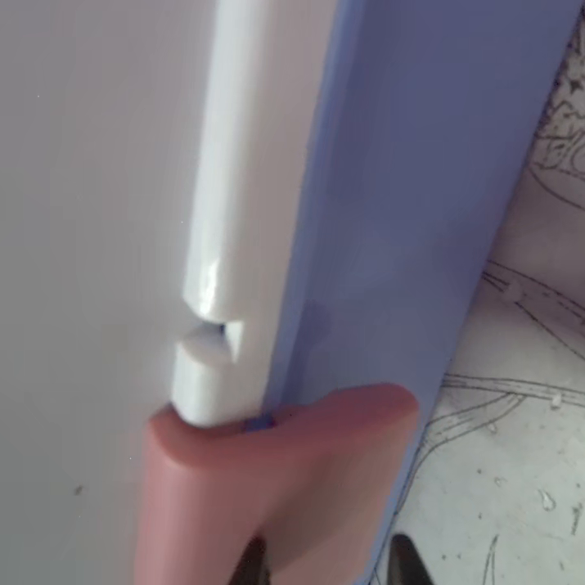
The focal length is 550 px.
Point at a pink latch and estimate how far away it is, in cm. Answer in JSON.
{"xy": [276, 479], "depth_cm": 9.0}
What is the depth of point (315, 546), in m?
0.103
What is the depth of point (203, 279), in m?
0.077
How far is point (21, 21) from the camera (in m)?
0.054
